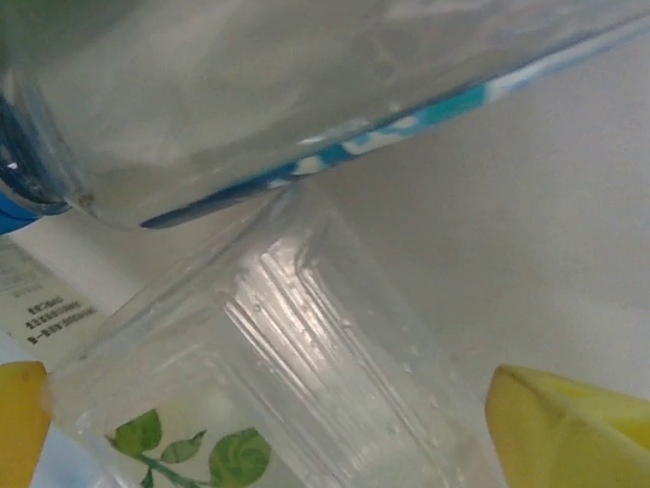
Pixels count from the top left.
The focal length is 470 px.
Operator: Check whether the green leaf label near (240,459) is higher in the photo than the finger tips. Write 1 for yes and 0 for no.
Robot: 0.
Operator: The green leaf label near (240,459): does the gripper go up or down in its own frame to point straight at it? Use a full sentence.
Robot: In the end effector's frame, pointing straight at the green leaf label near (240,459) requires the gripper to move down.
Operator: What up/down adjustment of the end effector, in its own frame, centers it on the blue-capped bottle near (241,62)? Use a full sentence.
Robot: For the arm to point straight at the blue-capped bottle near (241,62), its up/down shift in the gripper's frame is 6.1cm up.
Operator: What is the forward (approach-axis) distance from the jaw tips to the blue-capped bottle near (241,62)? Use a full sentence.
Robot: The fingertips would come level with the blue-capped bottle near (241,62) after a forward move of 0.9cm.
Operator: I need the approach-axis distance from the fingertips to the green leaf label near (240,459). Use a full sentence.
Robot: Moving straight along its axis, the tool tip reaches the level of the green leaf label near (240,459) after 1.9cm.
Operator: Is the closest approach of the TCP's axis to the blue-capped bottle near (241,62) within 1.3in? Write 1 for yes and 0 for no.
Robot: 0
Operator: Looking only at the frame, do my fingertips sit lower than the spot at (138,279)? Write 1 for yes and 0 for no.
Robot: 1.
